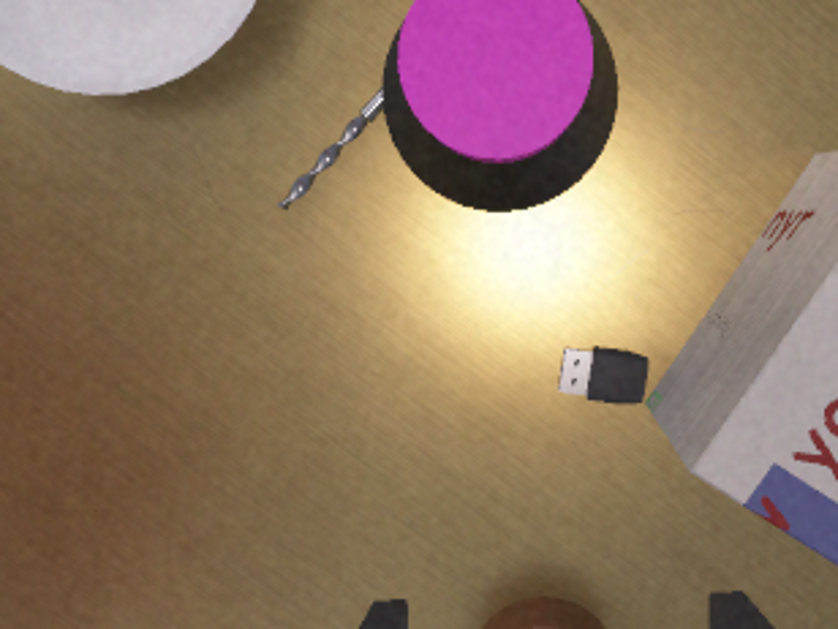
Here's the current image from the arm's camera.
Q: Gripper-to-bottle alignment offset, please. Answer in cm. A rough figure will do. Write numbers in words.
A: One centimetre left, then eleven centimetres up.
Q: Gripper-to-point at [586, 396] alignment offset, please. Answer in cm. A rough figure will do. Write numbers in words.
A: One centimetre right, then three centimetres up.
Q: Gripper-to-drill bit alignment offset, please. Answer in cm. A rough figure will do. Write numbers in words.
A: Six centimetres left, then eleven centimetres up.
